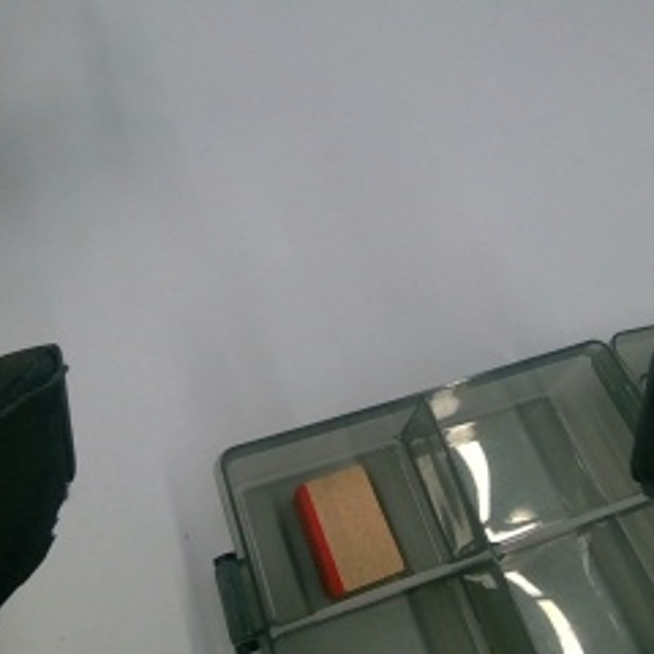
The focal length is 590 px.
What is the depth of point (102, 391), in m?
0.22
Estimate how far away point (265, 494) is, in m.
0.20
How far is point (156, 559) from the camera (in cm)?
19.4
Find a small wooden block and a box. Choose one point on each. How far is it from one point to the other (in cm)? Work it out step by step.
Small wooden block: at (336, 502), depth ~ 19.0 cm
Box: at (557, 565), depth ~ 19.8 cm
Offset in the image plane ~ 7.8 cm
Depth offset = 19.8 - 19.0 = 0.8 cm
Straight-line distance = sqrt(offset in the image plane**2 + depth offset**2) = sqrt(7.8**2 + 0.8**2) = 7.8 cm
